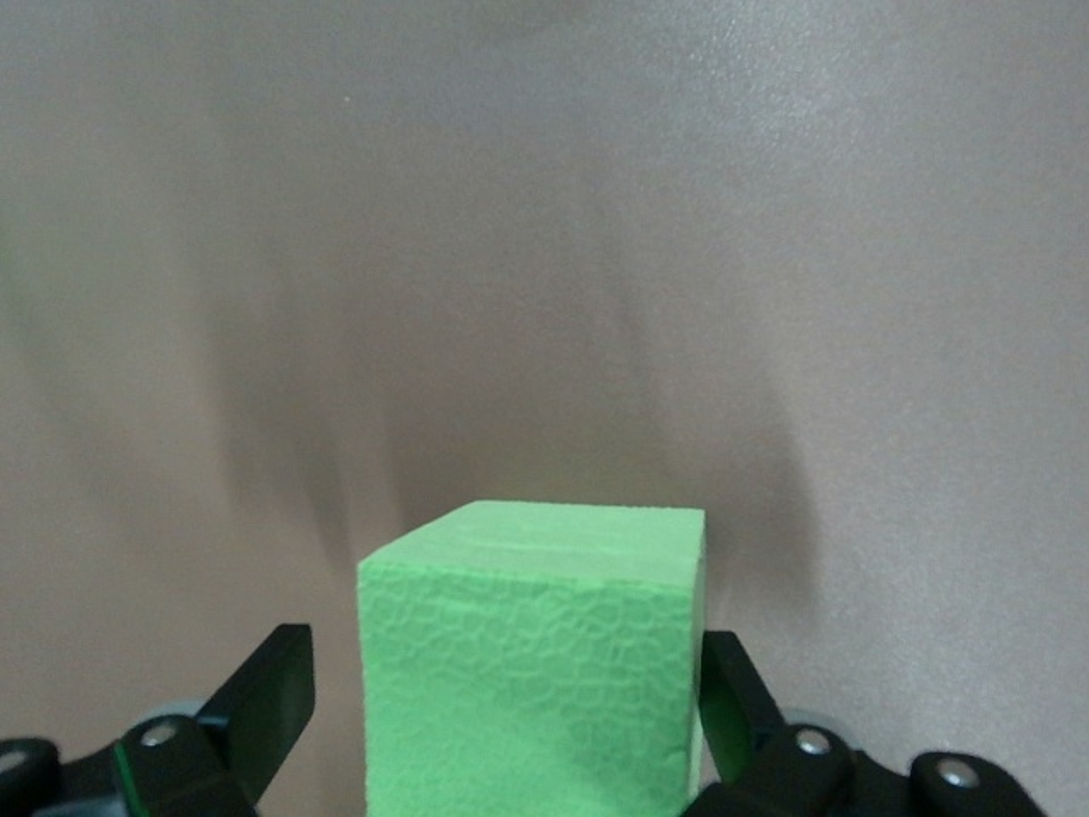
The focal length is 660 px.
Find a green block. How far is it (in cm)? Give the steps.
Position in the image: (531, 630)
Endpoints: (363, 658), (696, 658)
Span in the image = 696 − 363 = 333 px
True span ≈ 6.0 cm
Depth = focal length × true span ÷ span in the image = 660 × 6.0 ÷ 333 = 11.9 cm
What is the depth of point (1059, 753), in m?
0.146
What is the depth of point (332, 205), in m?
0.180
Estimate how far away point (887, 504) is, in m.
0.151
